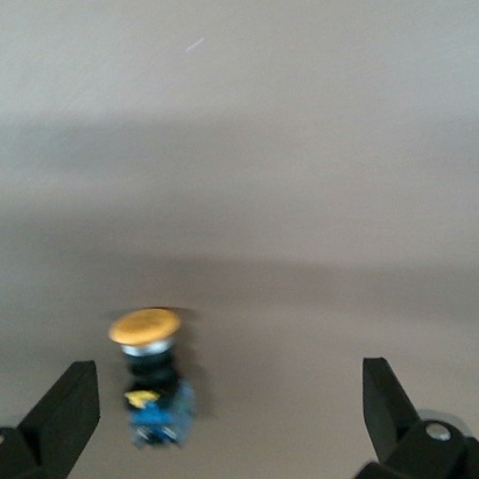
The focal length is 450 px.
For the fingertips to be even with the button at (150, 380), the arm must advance 9.6 centimetres.
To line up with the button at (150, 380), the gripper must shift left.
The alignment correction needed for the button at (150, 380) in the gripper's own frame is 5.3 centimetres to the left and 5.7 centimetres down.
